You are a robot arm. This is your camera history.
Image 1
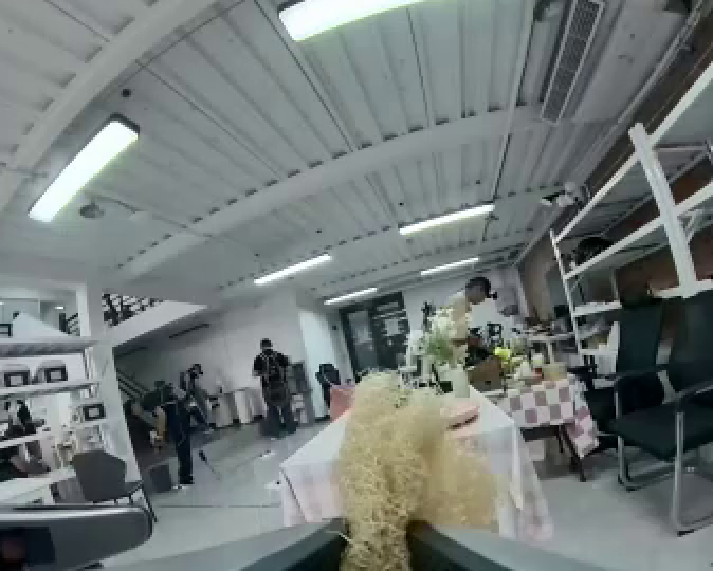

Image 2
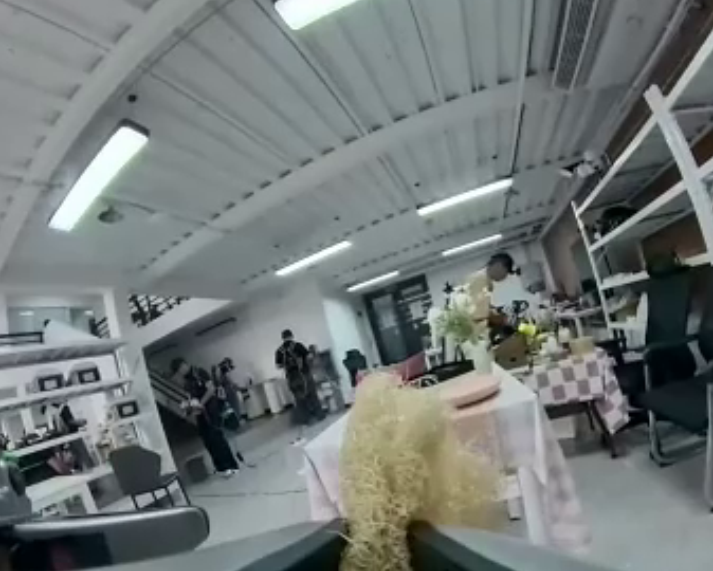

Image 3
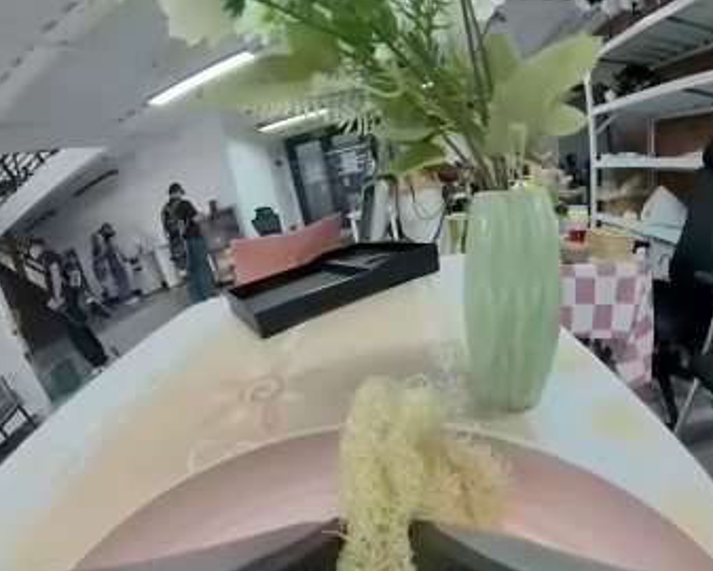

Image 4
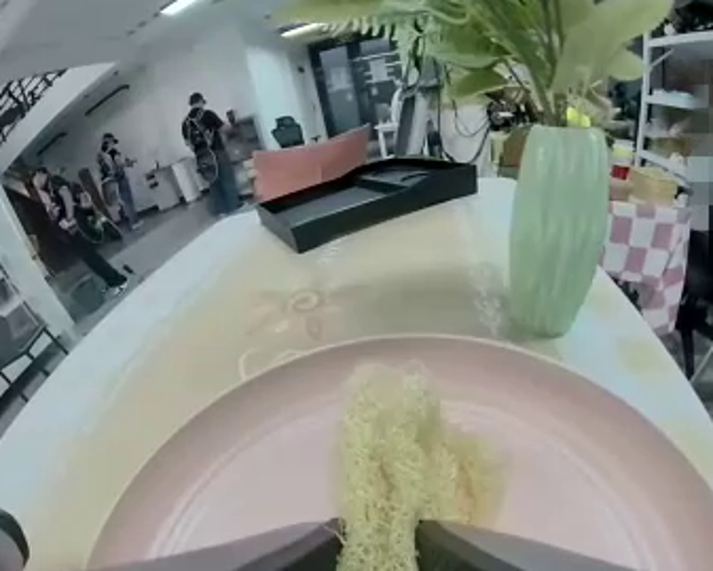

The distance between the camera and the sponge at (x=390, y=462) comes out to 0.3 ft.
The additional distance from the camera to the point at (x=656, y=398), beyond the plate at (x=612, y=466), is 0.1 ft.
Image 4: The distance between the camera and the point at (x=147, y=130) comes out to 13.5 ft.
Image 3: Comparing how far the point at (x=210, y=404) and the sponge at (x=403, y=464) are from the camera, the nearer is the sponge at (x=403, y=464).
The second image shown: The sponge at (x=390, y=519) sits 0.3 ft from the camera.
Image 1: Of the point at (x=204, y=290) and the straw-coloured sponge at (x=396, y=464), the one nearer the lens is the straw-coloured sponge at (x=396, y=464).
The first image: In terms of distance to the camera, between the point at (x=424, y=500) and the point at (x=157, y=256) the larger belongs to the point at (x=157, y=256).
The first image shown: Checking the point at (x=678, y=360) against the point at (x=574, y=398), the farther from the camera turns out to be the point at (x=574, y=398).
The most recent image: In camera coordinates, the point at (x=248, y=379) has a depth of 0.5 ft.
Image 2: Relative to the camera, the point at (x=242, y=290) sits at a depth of 16.5 ft.
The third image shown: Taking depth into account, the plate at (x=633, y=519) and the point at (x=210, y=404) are 1.0 ft apart.
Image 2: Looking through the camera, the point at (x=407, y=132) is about 9.2 ft away.
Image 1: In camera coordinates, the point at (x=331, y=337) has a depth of 16.4 ft.
